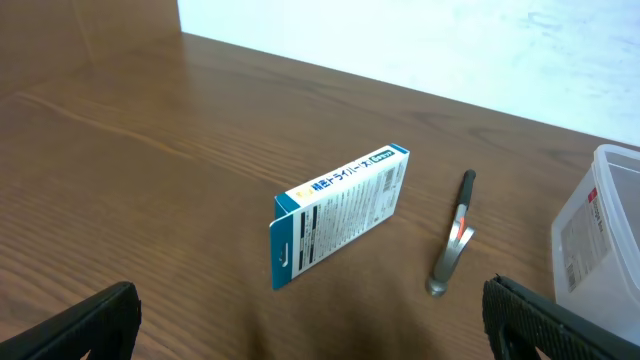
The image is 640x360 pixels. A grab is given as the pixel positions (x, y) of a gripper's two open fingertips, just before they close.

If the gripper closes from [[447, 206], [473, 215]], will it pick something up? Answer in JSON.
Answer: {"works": true}

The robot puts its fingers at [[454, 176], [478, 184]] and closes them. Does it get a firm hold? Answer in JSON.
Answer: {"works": false, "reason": "off_balance"}

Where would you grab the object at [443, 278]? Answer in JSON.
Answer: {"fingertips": [[428, 226], [485, 220]]}

